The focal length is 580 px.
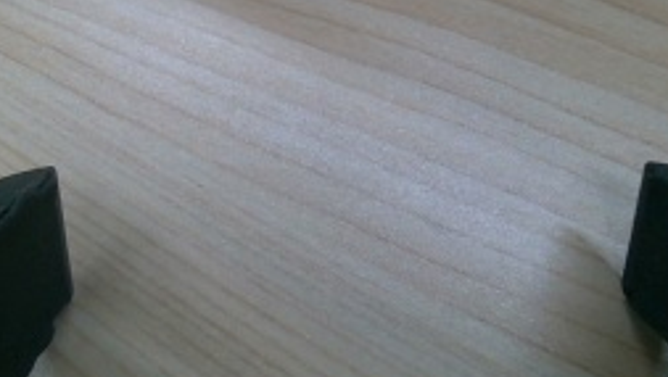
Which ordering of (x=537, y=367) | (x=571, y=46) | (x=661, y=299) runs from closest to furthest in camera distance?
(x=661, y=299)
(x=537, y=367)
(x=571, y=46)

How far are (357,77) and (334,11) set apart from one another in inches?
0.79

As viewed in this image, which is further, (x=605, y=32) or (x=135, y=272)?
(x=605, y=32)

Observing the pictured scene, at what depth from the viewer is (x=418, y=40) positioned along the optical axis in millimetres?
138

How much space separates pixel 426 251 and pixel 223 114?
5.3 centimetres

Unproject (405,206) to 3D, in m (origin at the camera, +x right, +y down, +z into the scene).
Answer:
(0.015, 0.004, 0.122)

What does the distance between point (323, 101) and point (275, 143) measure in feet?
0.049

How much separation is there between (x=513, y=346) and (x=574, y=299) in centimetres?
1.6

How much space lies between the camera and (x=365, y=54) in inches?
5.35

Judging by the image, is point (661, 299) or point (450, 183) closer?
point (661, 299)

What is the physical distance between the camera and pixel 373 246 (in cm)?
11.9

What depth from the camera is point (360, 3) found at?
0.141 m

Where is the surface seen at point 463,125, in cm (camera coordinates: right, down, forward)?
(2.9, -1.4, 13.0)

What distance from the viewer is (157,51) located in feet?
0.437

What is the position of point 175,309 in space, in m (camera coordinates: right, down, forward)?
(-0.031, 0.023, 0.112)

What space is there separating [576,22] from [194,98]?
0.312ft

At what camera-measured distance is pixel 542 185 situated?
12.6cm

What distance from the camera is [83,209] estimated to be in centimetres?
11.8

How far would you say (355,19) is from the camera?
0.139 meters

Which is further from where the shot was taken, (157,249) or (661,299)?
(157,249)

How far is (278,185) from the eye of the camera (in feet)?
0.402

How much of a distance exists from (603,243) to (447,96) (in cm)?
4.5

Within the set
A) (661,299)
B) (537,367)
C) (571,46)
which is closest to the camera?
(661,299)
